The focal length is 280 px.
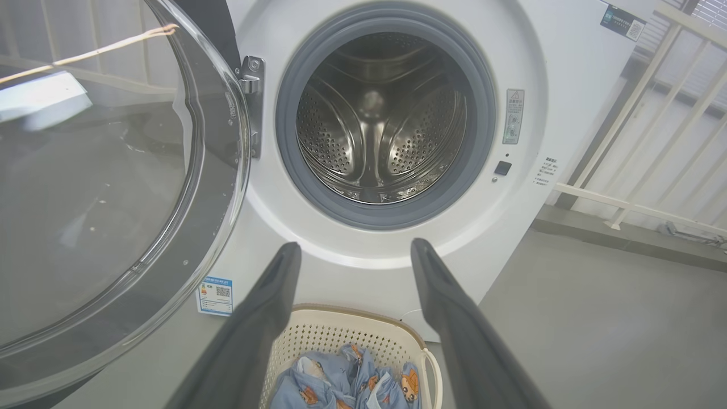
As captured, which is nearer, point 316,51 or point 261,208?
point 316,51

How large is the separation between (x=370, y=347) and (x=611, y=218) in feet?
4.774

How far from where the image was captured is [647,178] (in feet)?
4.003

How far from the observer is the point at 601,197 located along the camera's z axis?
4.341 ft

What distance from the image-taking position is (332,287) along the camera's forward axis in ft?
1.811

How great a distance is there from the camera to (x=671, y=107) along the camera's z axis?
1.093 meters

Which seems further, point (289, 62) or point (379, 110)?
point (379, 110)

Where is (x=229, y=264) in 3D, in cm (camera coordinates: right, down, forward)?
(-23.7, 12.1, 51.4)

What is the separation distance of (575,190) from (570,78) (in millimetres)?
1277

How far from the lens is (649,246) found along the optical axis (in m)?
1.263

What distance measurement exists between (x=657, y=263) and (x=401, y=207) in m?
1.519

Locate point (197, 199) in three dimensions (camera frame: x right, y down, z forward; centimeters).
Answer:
(-17.8, 0.2, 31.0)

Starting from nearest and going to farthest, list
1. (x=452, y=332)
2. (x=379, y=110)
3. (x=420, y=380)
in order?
(x=452, y=332) < (x=420, y=380) < (x=379, y=110)

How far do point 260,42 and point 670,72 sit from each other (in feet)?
5.081

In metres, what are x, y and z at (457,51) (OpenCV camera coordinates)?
(0.124, -0.188, 0.359)

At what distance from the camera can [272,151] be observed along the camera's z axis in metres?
0.416

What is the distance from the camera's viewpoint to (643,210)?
50.54 inches

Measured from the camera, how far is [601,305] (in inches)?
36.00

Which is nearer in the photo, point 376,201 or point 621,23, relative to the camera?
point 621,23

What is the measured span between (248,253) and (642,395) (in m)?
0.988

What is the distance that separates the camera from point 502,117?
1.349 ft

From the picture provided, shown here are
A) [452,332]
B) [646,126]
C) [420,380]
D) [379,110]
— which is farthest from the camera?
[646,126]

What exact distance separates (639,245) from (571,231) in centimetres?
31.1
